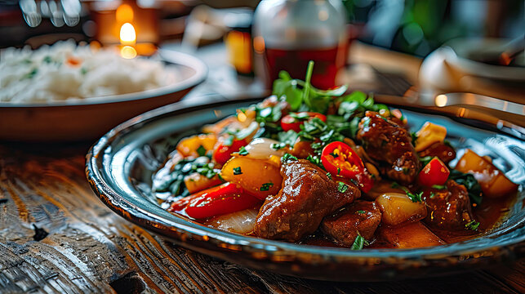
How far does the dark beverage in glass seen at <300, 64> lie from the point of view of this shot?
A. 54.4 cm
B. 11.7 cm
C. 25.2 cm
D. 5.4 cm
A
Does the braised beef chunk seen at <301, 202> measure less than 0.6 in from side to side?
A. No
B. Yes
A
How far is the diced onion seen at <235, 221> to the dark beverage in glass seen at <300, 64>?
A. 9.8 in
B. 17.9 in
A
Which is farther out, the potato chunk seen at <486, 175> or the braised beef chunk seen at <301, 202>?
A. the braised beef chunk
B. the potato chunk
B
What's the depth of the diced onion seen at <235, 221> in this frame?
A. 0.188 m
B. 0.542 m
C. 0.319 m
C
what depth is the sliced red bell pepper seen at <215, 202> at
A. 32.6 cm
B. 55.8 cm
A
